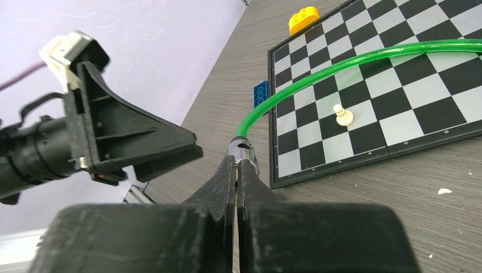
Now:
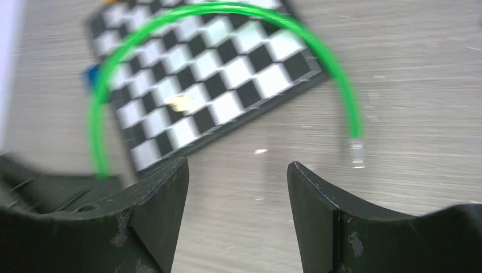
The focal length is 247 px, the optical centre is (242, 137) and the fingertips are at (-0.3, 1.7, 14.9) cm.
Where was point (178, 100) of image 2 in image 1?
[344, 113]
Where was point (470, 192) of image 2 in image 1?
out of view
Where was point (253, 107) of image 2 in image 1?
[439, 131]
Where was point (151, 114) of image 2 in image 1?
[306, 125]
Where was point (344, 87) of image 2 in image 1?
out of view
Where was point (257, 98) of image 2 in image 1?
[447, 123]
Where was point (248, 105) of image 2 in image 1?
[434, 130]
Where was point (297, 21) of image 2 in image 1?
out of view
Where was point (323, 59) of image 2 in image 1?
out of view
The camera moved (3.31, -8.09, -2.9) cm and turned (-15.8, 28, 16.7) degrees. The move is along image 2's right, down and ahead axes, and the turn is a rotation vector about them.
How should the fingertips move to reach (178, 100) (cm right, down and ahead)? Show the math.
In image 1: (344, 113)
Lens distortion: small
Corrected for the turn = (344, 113) rotated by (15.8, -28, -16.7) degrees = (200, 33)
Disparity in y = 33 − 100 = -67 px
Pixels from centre = 33 − 137 = -104 px
Depth = (focal length × move down − pixels from centre × move ahead) / disparity = (247 × (-8.09) − (-104) × (-2.9)) / (-67) = (-1998.23 − 301.6) / (-67) = -2299.83 / (-67) = 34.3 cm
Right of the camera = (x − centre x) × depth / focal length = (178 − 242) × 34.3 / 247 = -8.9 cm
Down from the camera = (y − centre y) × depth / focal length = (100 − 137) × 34.3 / 247 = -5.1 cm
Offset = (right, down, depth) − fingertips = (-8.9, -5.1, 34.3) − (-0.3, 1.7, 14.9) = (-8.6, -6.8, 19.4) cm
If I closed now, would that point be between the fingertips? no
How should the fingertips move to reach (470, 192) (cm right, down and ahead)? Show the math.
In image 1: out of view, so can't triangulate
Estimated depth ≈ 25.3 cm
Right of the camera ≈ 23.7 cm
Down from the camera ≈ 5.7 cm
Offset = (right, down, depth) − fingertips = (23.7, 5.7, 25.3) − (-0.3, 1.7, 14.9) = (24.0, 4.0, 10.4) cm
If I closed now, would that point be between the fingertips? no
